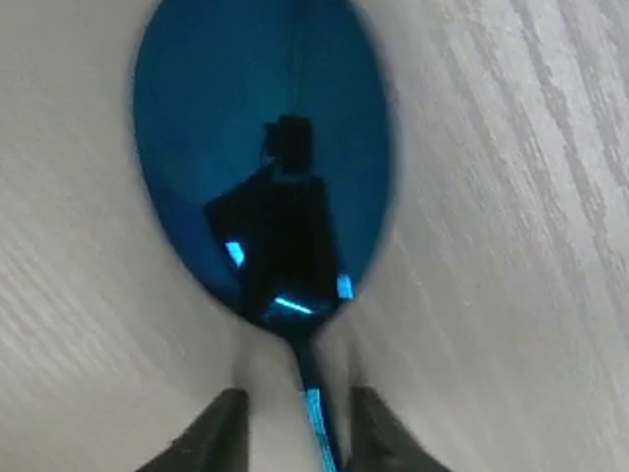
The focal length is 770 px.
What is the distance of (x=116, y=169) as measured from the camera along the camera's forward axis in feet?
0.42

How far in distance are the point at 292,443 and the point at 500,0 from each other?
9.2 centimetres

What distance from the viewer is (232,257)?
132 mm

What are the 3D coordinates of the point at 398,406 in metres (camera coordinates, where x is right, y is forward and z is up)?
(0.017, 0.150, -0.034)

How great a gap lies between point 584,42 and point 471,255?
39 millimetres

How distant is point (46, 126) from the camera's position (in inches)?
4.98

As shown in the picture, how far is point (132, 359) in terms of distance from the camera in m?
0.15

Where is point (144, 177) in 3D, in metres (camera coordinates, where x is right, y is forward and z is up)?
(-0.028, 0.129, 0.010)

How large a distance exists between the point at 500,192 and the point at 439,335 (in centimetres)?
3.0

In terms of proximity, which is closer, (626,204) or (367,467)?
(367,467)

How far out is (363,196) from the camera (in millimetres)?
129

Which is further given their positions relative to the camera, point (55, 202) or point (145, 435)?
point (145, 435)

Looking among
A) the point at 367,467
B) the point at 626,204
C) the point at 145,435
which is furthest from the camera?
the point at 145,435

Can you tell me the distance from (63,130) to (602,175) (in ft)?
0.29

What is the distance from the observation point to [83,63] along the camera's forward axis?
12.2cm

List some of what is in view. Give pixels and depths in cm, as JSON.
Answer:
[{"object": "blue spoon", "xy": [261, 132], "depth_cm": 12.3}]

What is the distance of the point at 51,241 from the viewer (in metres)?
0.14

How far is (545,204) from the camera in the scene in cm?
13.2
